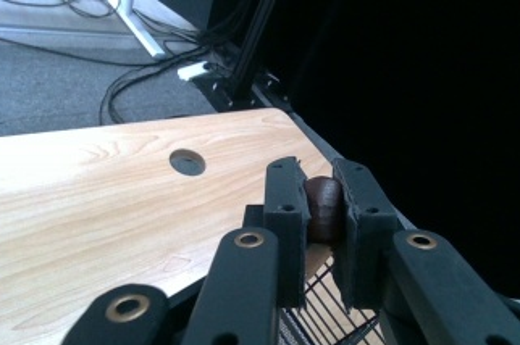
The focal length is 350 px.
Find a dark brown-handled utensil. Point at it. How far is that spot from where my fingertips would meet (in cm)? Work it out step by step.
Where the fingertips would meet: pixel (322, 216), depth ~ 11.4 cm
Dark brown-handled utensil: pixel (322, 207), depth ~ 9.8 cm
Ahead = object depth - fingertip depth = 9.8 - 11.4 = -1.6 cm
Right of the fingertips ~ -0.1 cm
Down from the fingertips ~ -0.4 cm
Total distance = sqrt(ahead**2 + right**2 + down**2) = sqrt((-1.6)**2 + (-0.1)**2 + (-0.4)**2) = 1.7 cm
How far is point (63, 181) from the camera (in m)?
0.377
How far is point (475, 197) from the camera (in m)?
1.121
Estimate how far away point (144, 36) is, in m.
1.763
